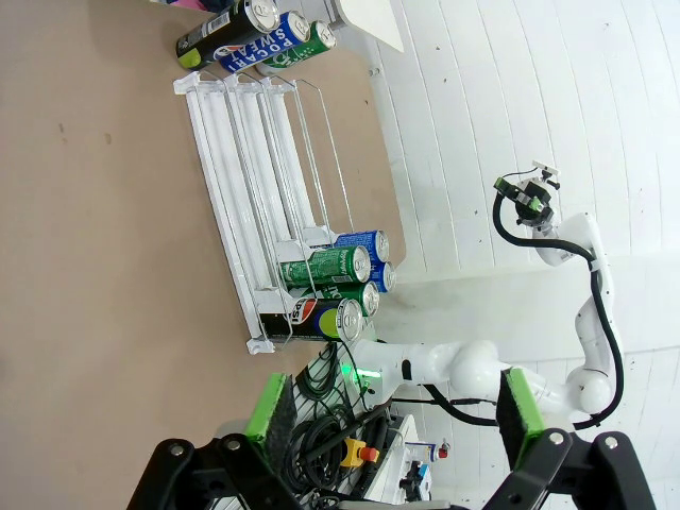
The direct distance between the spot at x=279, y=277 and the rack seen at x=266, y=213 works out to 3.9in.
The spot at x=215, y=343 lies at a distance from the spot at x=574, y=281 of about 70.3in.
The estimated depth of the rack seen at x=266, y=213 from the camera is 22.1in.
